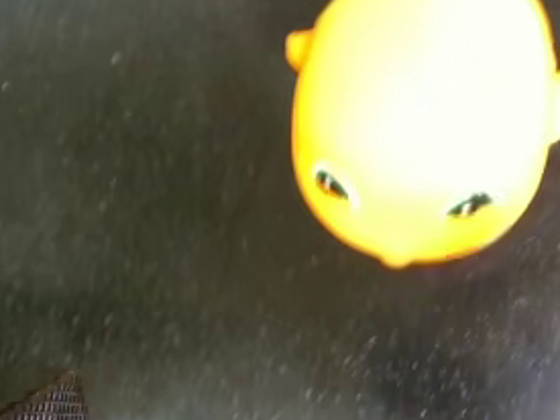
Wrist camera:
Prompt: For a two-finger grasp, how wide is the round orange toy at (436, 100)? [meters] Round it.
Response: 0.07 m

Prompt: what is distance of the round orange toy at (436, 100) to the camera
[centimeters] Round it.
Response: 13 cm

